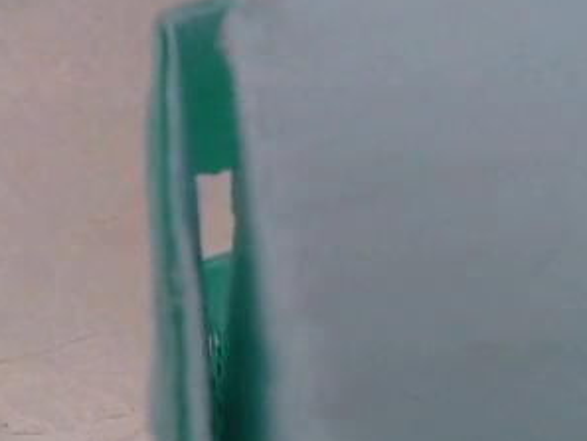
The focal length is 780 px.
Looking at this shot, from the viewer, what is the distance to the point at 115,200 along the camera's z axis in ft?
0.711

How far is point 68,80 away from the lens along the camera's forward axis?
0.685ft

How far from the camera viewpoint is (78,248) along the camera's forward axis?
8.54 inches

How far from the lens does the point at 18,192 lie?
21.1 centimetres

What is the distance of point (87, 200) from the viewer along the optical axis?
215 millimetres

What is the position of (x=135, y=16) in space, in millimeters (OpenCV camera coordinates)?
(-43, -55, 209)

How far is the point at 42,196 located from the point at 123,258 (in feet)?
0.093

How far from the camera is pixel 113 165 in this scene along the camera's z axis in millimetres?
215

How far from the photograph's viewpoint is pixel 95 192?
21.5 centimetres

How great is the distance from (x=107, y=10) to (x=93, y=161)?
1.60 inches

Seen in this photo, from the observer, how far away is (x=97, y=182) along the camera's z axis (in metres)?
0.215

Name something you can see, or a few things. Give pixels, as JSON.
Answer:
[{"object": "doubled teal panel", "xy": [562, 364]}]

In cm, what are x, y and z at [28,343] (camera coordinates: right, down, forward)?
(-7.7, 3.5, 21.9)
